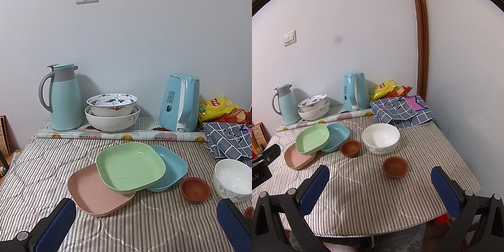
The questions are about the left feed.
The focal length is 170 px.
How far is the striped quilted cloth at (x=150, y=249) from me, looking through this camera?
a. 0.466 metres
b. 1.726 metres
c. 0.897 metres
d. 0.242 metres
d.

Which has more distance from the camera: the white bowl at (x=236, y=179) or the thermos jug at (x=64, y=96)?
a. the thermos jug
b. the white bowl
a.

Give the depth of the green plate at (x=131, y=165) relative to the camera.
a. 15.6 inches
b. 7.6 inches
a.

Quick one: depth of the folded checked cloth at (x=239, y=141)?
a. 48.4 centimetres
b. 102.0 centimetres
a.

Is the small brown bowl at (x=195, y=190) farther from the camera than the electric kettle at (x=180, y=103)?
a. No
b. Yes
a.

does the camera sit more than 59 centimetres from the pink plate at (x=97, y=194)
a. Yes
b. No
b.

